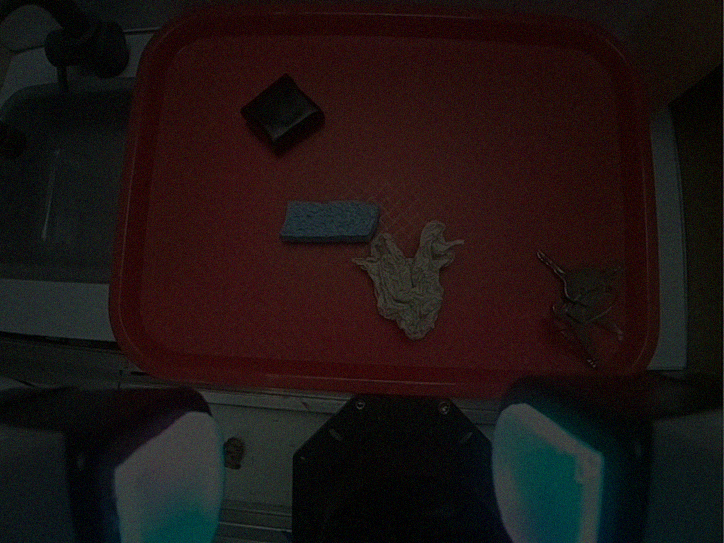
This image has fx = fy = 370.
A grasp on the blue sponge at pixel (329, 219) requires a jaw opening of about 1.2in.
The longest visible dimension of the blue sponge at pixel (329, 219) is 2.7in.
